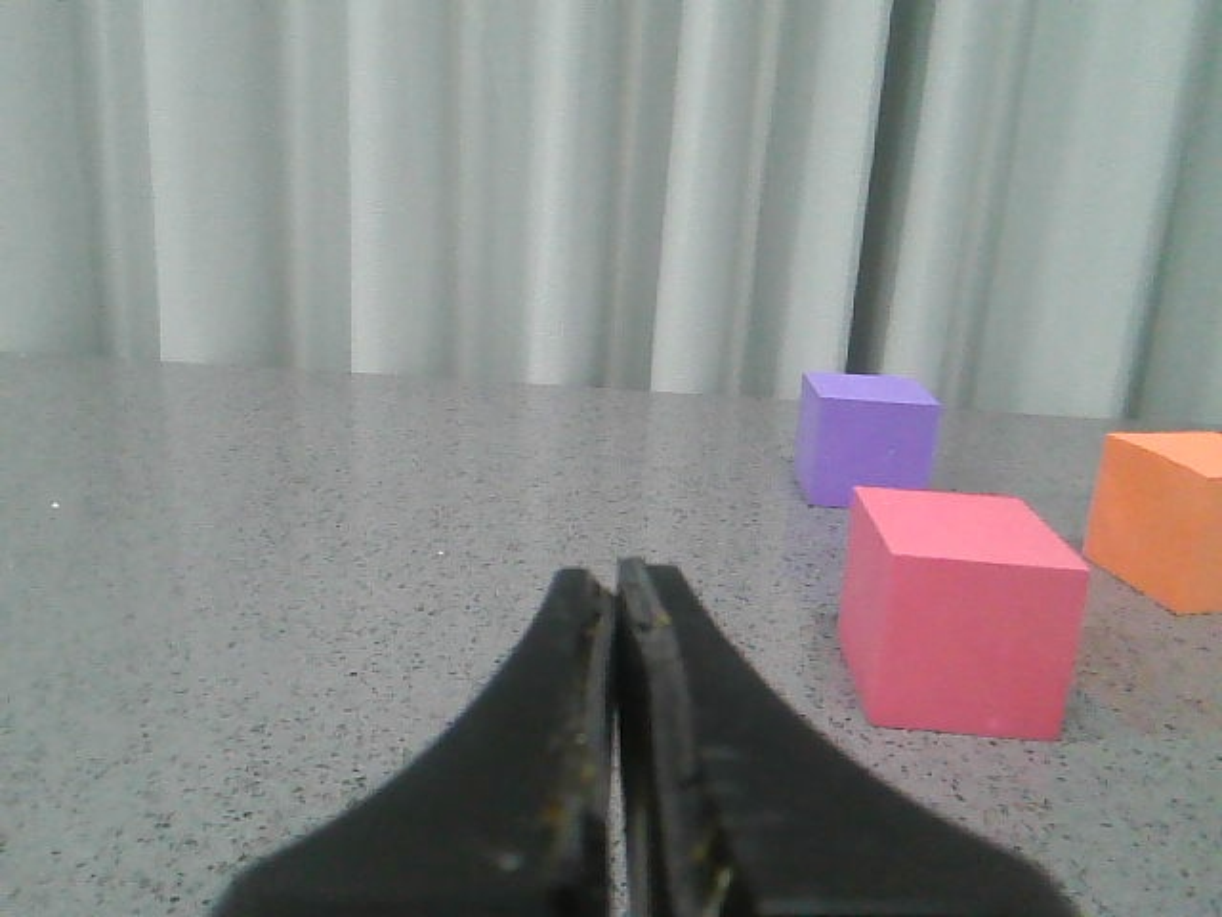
Operator: i need the depth for the purple cube at <867, 428>
Use centimetres. Say it as you would aloud.
Robot: forty-eight centimetres
Operator: i need the depth for the red-pink cube at <965, 593>
Use centimetres. Say it as you would aloud.
Robot: twenty-nine centimetres
Operator: i need the depth for the orange cube at <1156, 511>
Use centimetres. Say it as you would aloud.
Robot: forty centimetres
